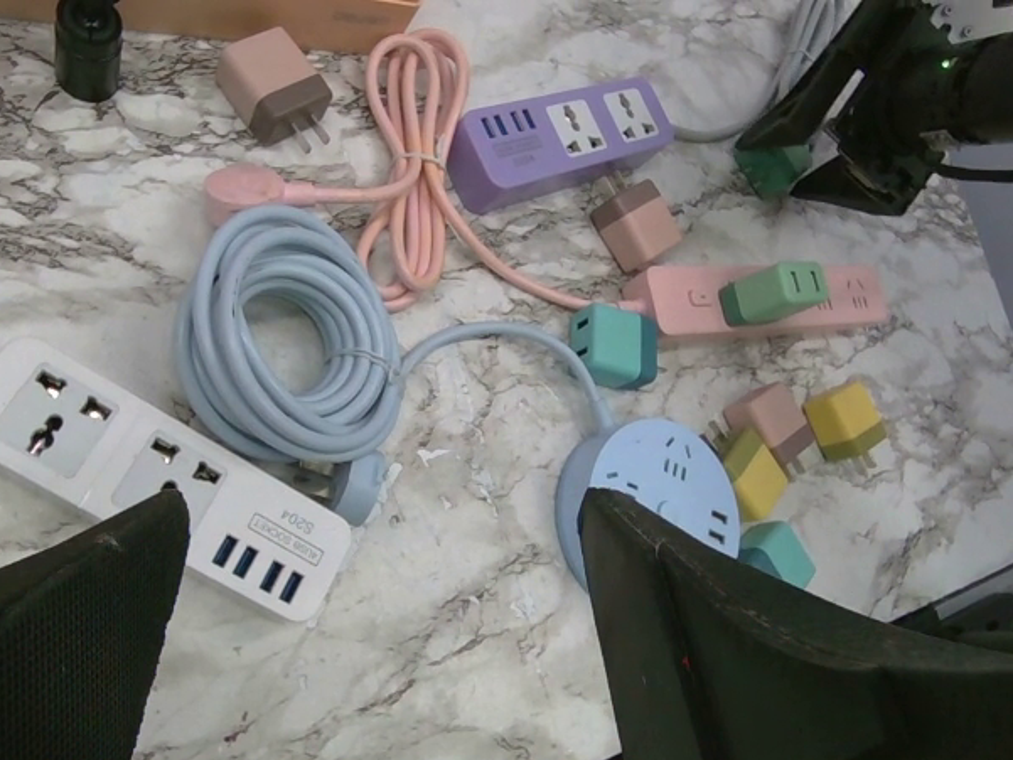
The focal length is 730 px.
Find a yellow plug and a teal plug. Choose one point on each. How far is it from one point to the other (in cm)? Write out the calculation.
Yellow plug: at (757, 476), depth ≈ 43.9 cm
Teal plug: at (614, 336), depth ≈ 41.5 cm
Gap in the image plane ≈ 12.4 cm
Depth gap = 43.9 - 41.5 = 2.4 cm
Distance = √(gap in the image plane² + depth gap²) = √(12.4² + 2.4²) = 12.6 cm
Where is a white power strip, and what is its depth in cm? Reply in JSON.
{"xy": [48, 420], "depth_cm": 27.6}
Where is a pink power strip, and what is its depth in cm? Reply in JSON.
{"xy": [673, 290], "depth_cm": 44.2}
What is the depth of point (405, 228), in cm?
39.6
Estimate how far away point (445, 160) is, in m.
0.40
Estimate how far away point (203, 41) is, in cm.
37.5
